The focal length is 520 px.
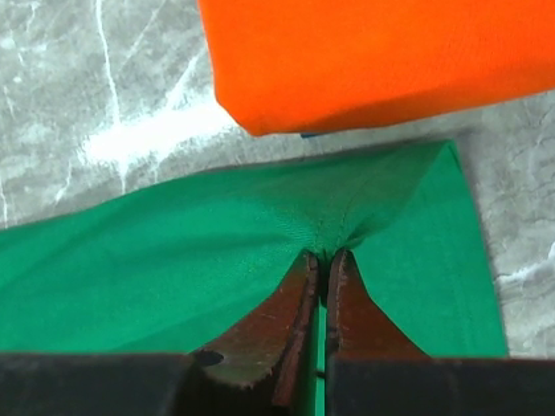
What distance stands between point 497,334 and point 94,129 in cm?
23.2

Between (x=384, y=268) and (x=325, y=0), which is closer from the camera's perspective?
(x=325, y=0)

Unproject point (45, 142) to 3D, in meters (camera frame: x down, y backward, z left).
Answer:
(-0.036, -0.298, 0.124)

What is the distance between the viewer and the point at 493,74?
0.171 metres

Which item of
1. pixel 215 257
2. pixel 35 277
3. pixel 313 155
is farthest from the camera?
pixel 35 277

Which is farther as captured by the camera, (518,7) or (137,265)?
(137,265)

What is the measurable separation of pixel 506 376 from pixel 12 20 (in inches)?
12.37

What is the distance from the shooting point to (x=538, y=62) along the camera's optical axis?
0.166m

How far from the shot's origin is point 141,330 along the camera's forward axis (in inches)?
11.86

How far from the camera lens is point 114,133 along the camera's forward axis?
284 mm

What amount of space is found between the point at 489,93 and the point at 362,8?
55 mm

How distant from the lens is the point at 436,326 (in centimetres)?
25.5

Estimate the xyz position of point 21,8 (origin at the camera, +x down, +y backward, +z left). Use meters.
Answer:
(-0.102, -0.282, 0.130)

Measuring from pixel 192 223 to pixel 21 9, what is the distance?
14.1 cm

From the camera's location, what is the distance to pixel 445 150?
0.232 metres

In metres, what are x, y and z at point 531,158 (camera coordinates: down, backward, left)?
(-0.022, -0.223, -0.115)

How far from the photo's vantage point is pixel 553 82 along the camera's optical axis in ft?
0.566

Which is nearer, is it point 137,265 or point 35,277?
point 137,265

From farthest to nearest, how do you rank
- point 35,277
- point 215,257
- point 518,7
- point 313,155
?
point 35,277
point 215,257
point 313,155
point 518,7

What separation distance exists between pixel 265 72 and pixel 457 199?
0.112m

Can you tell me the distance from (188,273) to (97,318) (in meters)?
0.065

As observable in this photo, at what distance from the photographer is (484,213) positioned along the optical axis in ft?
0.773

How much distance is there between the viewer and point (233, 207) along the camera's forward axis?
0.263m
